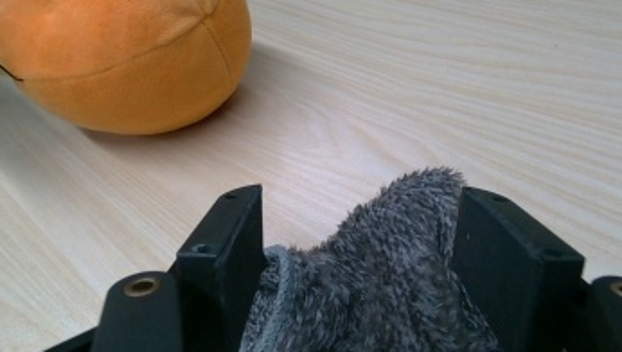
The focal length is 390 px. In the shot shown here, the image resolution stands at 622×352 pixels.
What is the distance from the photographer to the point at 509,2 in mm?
293

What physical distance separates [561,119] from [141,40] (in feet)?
0.718

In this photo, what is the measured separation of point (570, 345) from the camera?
6.7 cm

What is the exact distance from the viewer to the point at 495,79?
236 millimetres

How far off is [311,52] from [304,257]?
0.186 meters

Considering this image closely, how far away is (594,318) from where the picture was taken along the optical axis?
0.060 meters

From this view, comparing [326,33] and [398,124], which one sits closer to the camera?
[398,124]

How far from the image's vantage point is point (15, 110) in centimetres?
29.3

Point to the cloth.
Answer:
(390, 300)

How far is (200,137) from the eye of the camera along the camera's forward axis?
241 millimetres

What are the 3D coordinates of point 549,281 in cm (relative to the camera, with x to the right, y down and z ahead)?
(4.2, 1.9, 6.7)

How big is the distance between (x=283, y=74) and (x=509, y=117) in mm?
147

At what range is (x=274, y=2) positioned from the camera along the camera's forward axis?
0.349 m

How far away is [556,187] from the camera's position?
0.583ft

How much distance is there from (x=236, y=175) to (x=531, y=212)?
0.481ft

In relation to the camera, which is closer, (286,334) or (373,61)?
(286,334)

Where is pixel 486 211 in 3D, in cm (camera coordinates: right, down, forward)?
(3.9, 0.8, 8.6)
